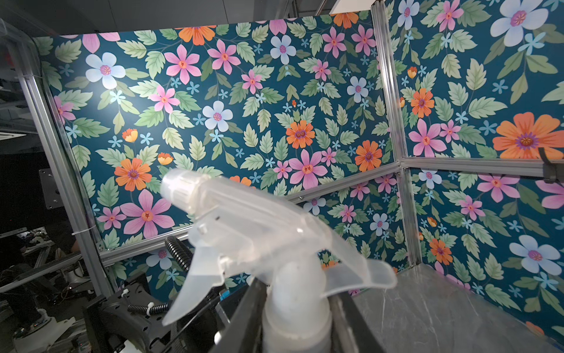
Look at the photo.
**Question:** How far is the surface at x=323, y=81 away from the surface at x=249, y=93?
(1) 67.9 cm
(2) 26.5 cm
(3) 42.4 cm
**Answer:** (2)

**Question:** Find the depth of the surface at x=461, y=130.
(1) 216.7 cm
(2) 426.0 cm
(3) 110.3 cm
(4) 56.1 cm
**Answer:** (4)

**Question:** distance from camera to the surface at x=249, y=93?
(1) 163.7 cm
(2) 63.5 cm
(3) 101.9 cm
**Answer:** (2)

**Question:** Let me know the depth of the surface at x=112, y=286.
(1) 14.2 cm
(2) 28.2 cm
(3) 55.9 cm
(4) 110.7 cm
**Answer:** (3)

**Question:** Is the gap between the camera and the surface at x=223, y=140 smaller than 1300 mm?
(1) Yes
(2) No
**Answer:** (1)

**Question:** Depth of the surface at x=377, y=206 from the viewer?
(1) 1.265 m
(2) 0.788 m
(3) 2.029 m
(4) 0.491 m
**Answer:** (2)

